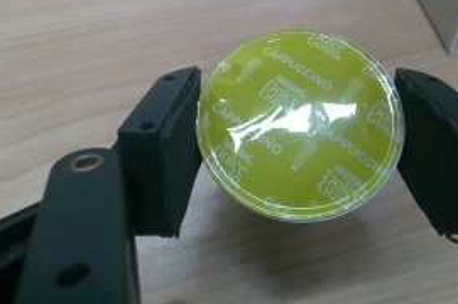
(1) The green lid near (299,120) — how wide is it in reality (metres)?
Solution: Maybe 0.049 metres.
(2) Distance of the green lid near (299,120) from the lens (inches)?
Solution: 3.4 inches from the camera.
